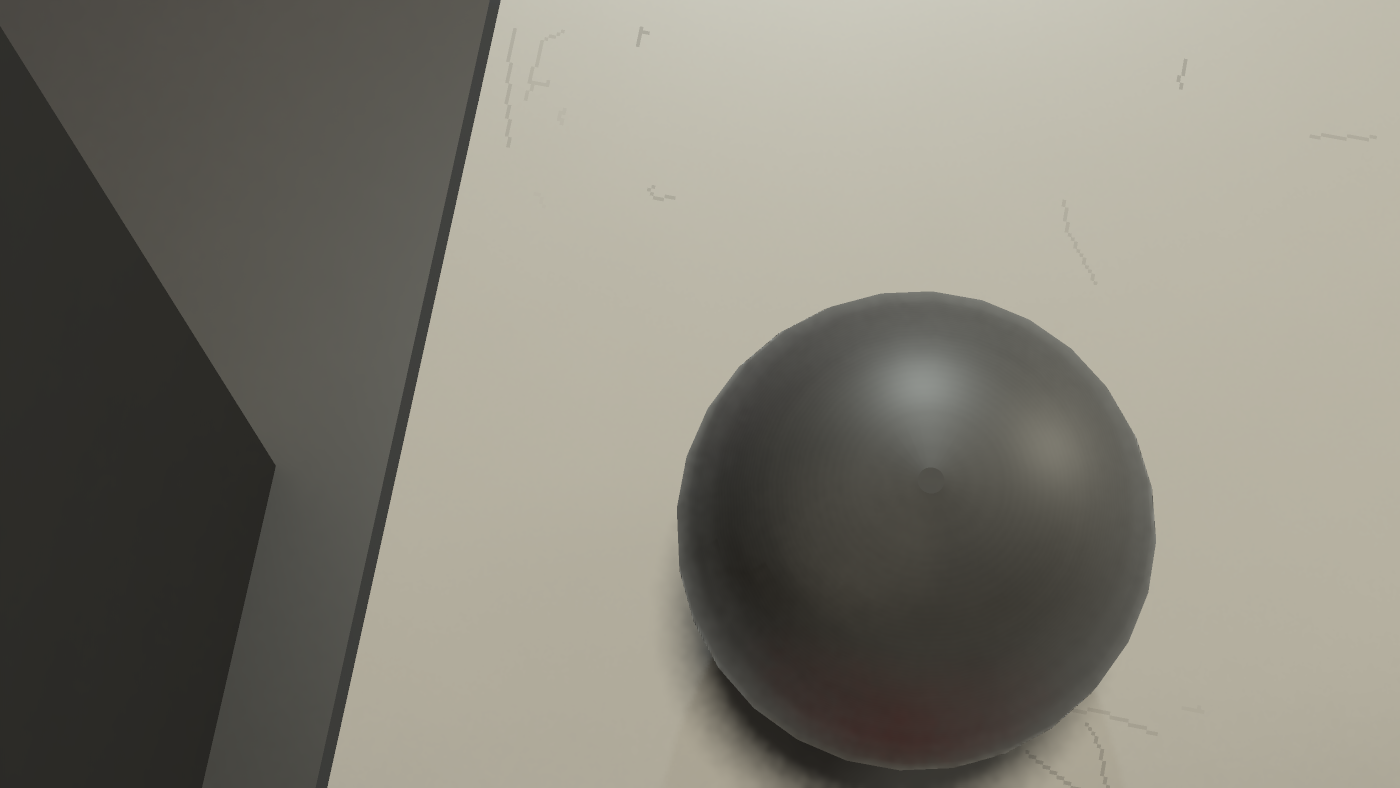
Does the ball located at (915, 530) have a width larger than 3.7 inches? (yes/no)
No
